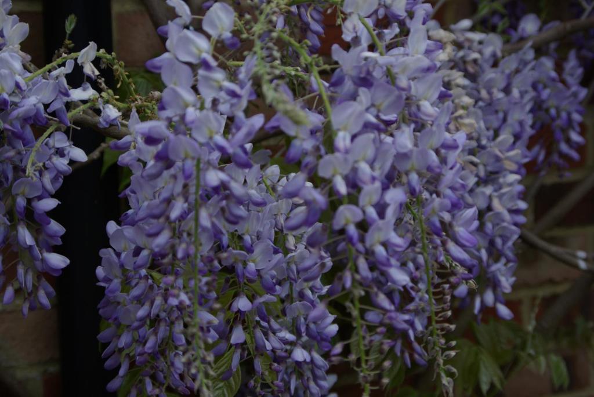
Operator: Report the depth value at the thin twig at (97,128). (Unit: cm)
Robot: 101.1 cm.
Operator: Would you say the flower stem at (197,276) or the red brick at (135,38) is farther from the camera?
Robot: The red brick.
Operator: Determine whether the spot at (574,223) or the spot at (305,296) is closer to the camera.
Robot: The spot at (305,296).
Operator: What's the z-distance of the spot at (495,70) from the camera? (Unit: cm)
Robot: 133.3 cm.
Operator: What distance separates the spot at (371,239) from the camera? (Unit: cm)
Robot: 83.4 cm.
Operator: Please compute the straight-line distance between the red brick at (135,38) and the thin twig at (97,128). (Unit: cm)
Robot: 30.5 cm.
